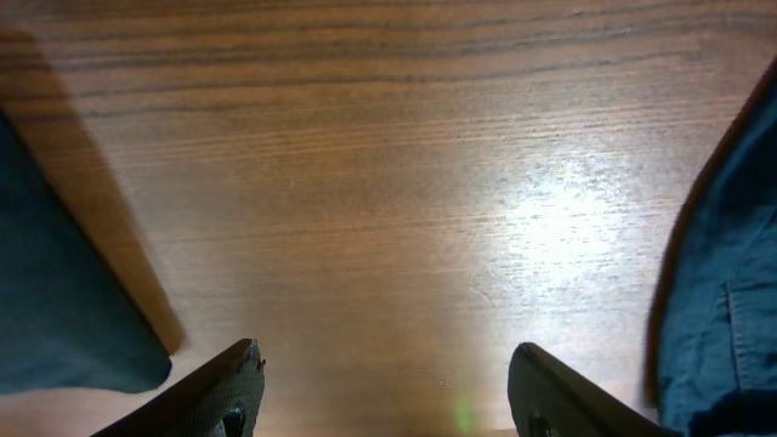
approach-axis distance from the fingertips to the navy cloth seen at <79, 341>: 10.1 centimeters
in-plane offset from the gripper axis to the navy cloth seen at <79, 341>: left: 17.6 centimeters; down: 8.7 centimeters
